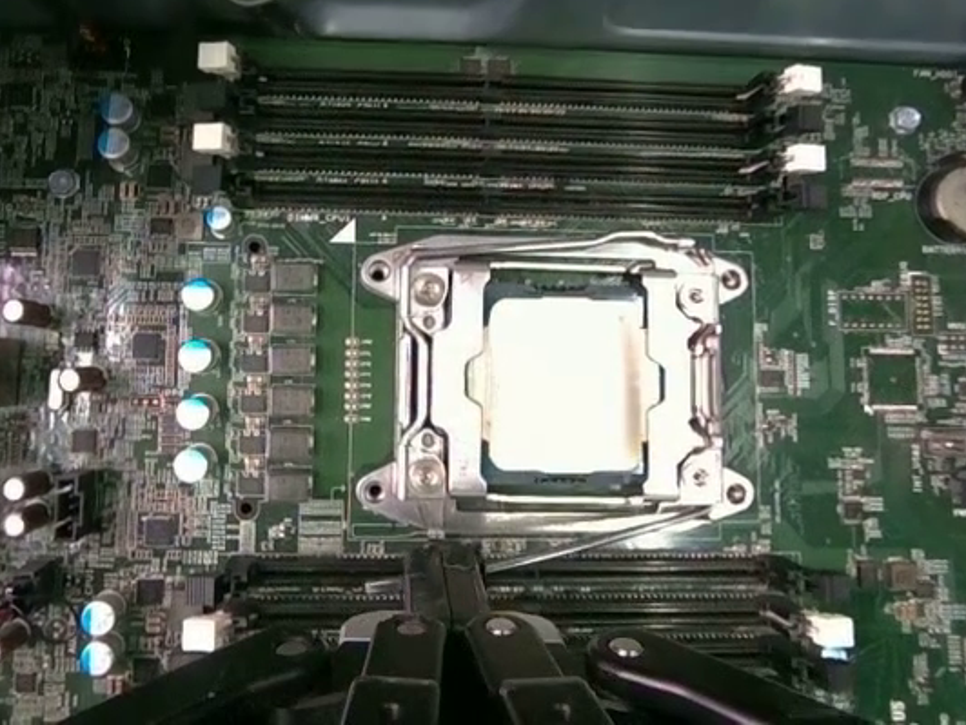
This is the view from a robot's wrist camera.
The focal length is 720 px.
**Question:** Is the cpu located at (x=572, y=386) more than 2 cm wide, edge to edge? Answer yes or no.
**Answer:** yes

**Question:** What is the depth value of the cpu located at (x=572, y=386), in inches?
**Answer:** Somewhere near 7.1 in.

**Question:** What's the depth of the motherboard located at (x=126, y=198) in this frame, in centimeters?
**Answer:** That's 18.7 cm.

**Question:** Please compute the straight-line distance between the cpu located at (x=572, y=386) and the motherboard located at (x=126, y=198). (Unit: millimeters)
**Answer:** My estimate is 125 mm.

